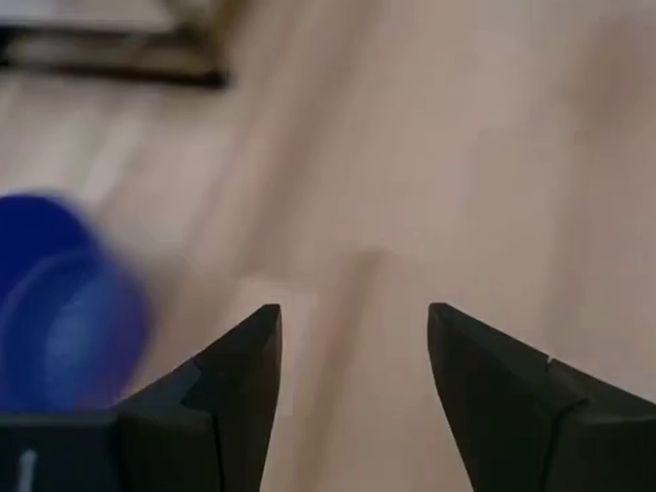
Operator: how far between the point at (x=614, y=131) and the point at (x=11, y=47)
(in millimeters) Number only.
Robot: 371
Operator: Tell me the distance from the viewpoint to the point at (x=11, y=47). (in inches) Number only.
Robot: 11.9
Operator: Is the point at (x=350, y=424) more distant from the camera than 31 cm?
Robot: No
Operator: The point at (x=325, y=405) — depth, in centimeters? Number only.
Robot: 18.3
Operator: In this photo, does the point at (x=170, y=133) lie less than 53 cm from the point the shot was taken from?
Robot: Yes
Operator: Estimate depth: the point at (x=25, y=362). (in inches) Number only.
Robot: 8.7
